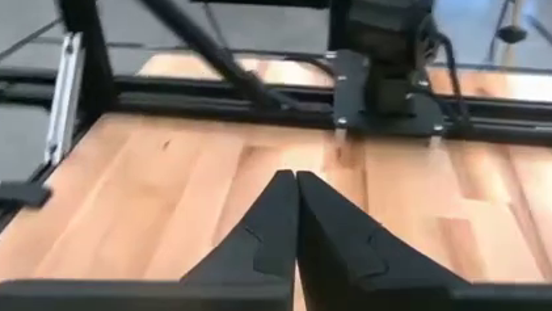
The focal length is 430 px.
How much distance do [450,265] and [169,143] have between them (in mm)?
318

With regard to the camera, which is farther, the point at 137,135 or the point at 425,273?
the point at 137,135

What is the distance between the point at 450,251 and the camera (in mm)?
373

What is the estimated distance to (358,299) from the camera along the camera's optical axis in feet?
0.194

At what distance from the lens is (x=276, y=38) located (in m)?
2.540

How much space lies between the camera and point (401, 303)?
4.7 cm

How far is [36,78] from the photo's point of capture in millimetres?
581

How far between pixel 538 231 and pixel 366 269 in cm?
40.2

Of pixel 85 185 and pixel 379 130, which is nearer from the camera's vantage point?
pixel 85 185

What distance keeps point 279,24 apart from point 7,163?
175.3 centimetres

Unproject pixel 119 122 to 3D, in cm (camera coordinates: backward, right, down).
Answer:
(-52.9, -19.7, -4.2)

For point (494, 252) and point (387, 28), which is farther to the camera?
point (387, 28)

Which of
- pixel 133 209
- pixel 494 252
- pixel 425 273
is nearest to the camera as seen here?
pixel 425 273

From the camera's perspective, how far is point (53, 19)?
10.025 ft

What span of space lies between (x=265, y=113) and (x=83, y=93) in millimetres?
229

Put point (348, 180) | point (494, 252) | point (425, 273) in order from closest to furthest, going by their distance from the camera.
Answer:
1. point (425, 273)
2. point (494, 252)
3. point (348, 180)

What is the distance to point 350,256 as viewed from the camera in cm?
6.6

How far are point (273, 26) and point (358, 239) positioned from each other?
274.1 cm

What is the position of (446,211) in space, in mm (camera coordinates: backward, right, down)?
(-410, 161, 53)

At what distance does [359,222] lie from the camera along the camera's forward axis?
0.254 feet

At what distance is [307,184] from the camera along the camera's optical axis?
97mm

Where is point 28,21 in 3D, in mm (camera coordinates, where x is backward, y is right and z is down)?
(-3007, -1824, -984)

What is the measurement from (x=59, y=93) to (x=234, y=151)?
0.212 metres
